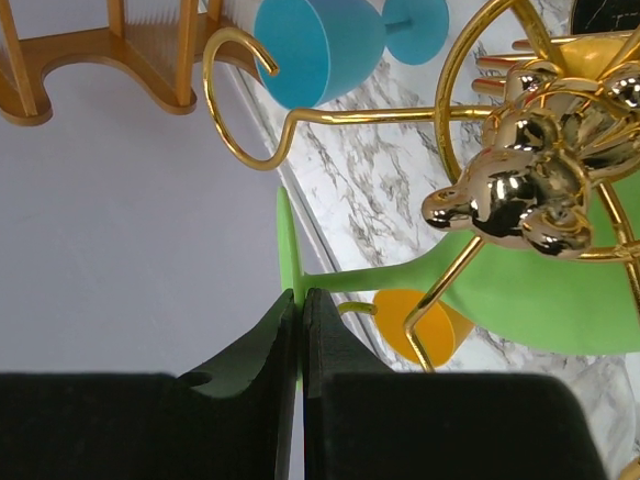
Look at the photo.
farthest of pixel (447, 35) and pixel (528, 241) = pixel (447, 35)
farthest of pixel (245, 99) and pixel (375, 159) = pixel (245, 99)
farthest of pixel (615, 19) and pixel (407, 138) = pixel (407, 138)
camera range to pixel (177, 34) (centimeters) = 44.7
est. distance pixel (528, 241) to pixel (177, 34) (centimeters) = 46.7
